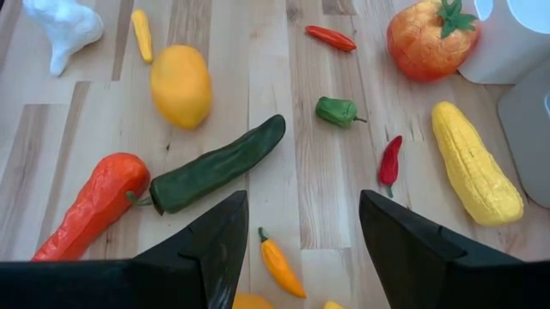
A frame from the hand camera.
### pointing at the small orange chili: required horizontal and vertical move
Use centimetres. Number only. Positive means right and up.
[-1.0, -10.2]

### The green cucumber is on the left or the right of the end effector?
left

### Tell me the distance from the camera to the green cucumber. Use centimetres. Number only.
22.8

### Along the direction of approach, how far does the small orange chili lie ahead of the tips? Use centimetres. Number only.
8.3

